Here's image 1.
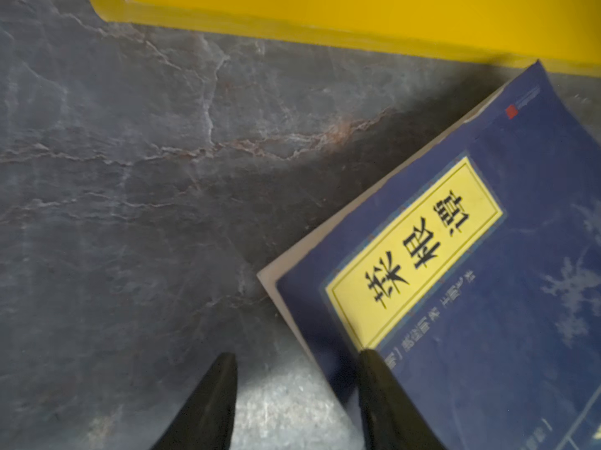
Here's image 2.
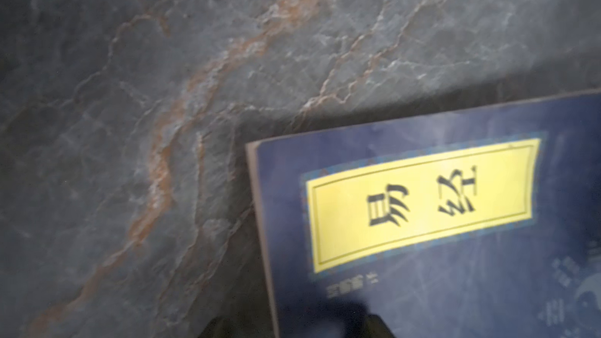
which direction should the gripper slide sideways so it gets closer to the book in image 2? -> right
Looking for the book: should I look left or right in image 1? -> right
